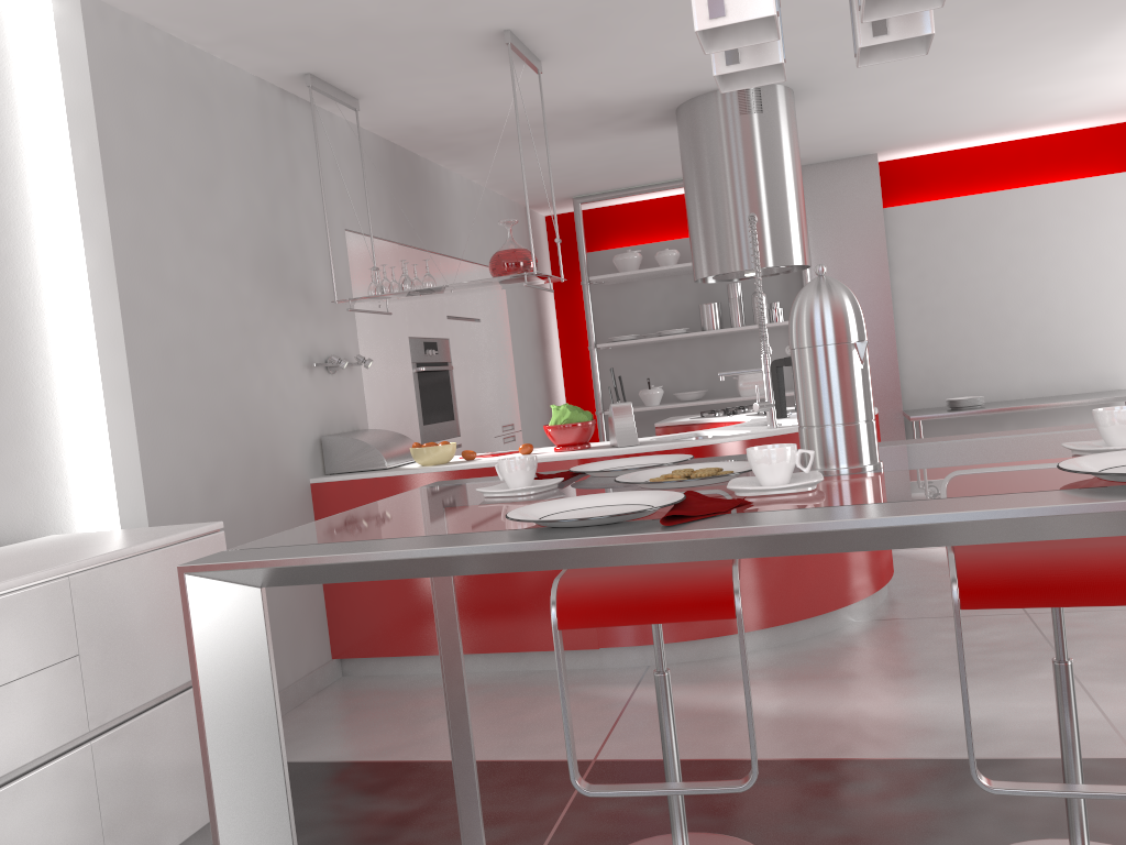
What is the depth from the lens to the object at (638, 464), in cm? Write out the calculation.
Opposite edges: (569, 470), (692, 456)
Actual size across the line of sight ≈ 21.3 cm
Size in the image = √((692 − 569)² + (470 − 456)²) = 124 px
Focal length ≈ 980 px
Distance = focal length × actual size ÷ size in the image = 980 × 21.3 ÷ 124 = 168.3 cm
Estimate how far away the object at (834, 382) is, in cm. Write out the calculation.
Opposite edges: (819, 265), (842, 473)
Actual size across the line of sight ≈ 29.2 cm
Size in the image = √((842 − 819)² + (473 − 265)²) = 209 px
Distance = focal length × actual size ÷ size in the image = 980 × 29.2 ÷ 209 = 136.9 cm
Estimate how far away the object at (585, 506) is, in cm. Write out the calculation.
Opposite edges: (506, 517), (683, 497)
Actual size across the line of sight ≈ 21.3 cm
Size in the image = √((683 − 506)² + (517 − 497)²) = 178 px
Distance = focal length × actual size ÷ size in the image = 980 × 21.3 ÷ 178 = 117.3 cm
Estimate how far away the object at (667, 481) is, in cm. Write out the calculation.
Opposite edges: (617, 481), (749, 464)
Actual size across the line of sight ≈ 19.5 cm
Size in the image = √((749 − 617)² + (481 − 464)²) = 133 px
Distance = focal length × actual size ÷ size in the image = 980 × 19.5 ÷ 133 = 143.7 cm
